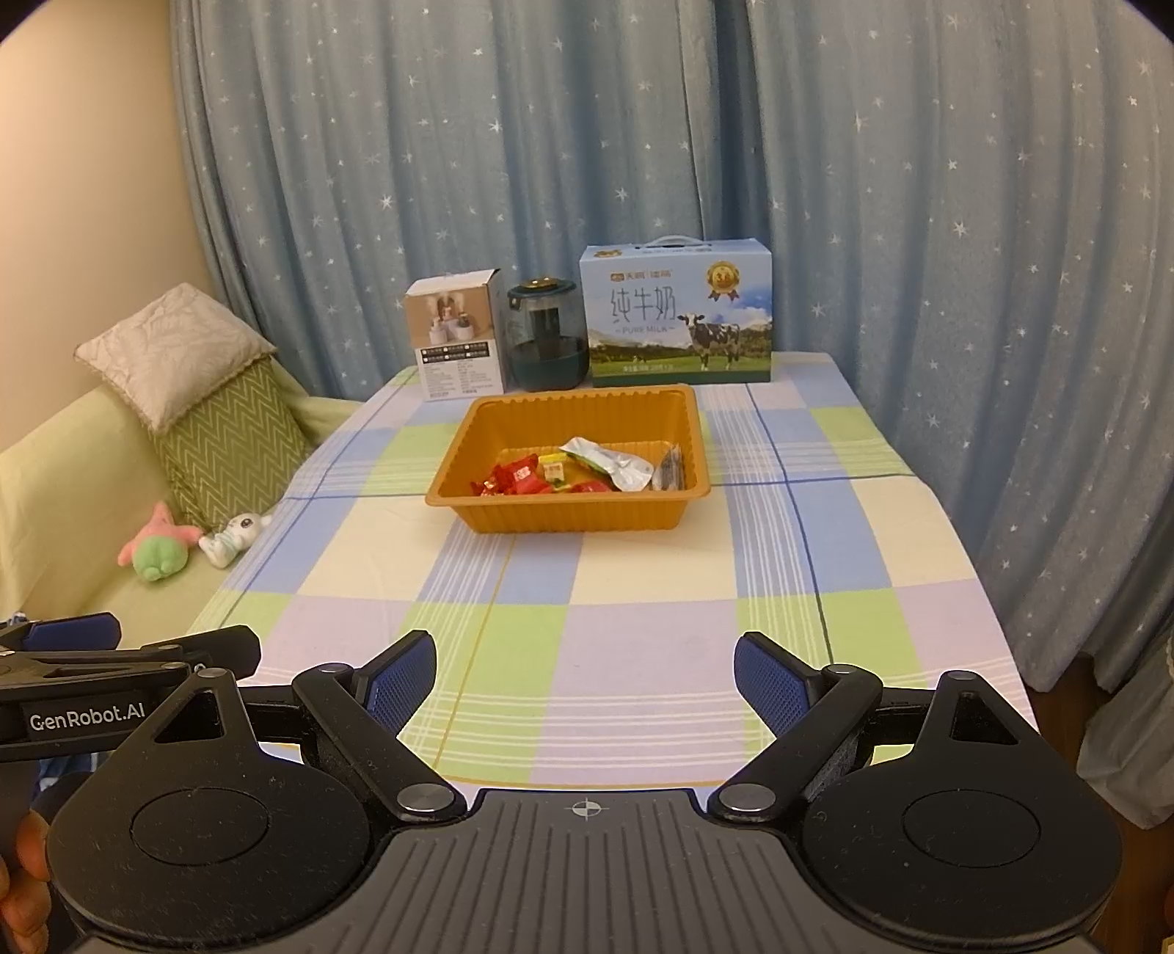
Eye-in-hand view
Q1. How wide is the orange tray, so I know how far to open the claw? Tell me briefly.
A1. Somewhere near 27.3 centimetres.

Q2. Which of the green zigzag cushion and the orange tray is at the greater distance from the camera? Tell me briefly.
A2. The more distant is the green zigzag cushion.

